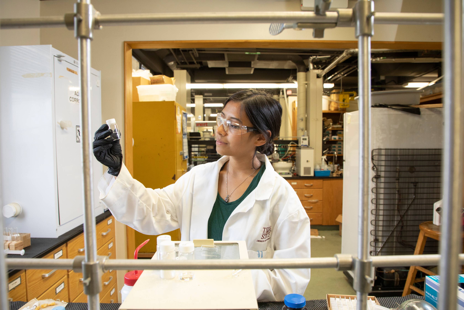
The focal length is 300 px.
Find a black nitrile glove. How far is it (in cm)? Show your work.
Pixel: (107, 150)
Edge pixels: (100, 127), (117, 175)
Span in pixels = √((117 − 100)² + (175 − 127)²) = 51 px
Physical span ≈ 15.0 cm
Distance = focal length × physical span ÷ span in pixels = 300 × 15.0 ÷ 51 = 88.2 cm
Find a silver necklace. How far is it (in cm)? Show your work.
Pixel: (227, 179)
Edge pixels: (224, 201), (258, 167)
Span in pixels = √((258 − 224)² + (201 − 167)²) = 48 px
Physical span ≈ 18.5 cm
Distance = focal length × physical span ÷ span in pixels = 300 × 18.5 ÷ 48 = 115.6 cm
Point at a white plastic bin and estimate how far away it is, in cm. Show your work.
Pixel: (396, 97)
Edge pixels: (370, 97), (420, 96)
Span in pixels = √((420 − 370)² + (97 − 96)²) = 50 px
Physical span ≈ 31.7 cm
Distance = focal length × physical span ÷ span in pixels = 300 × 31.7 ÷ 50 = 190.2 cm
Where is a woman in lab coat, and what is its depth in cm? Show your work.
Pixel: (223, 195)
Edge pixels: (95, 148), (308, 225)
Span in pixels = √((308 − 95)² + (225 − 148)²) = 226 px
Physical span ≈ 83.1 cm
Distance = focal length × physical span ÷ span in pixels = 300 × 83.1 ÷ 226 = 110.3 cm
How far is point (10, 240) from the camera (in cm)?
118.3
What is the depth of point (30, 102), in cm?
130.7
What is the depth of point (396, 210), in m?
1.880
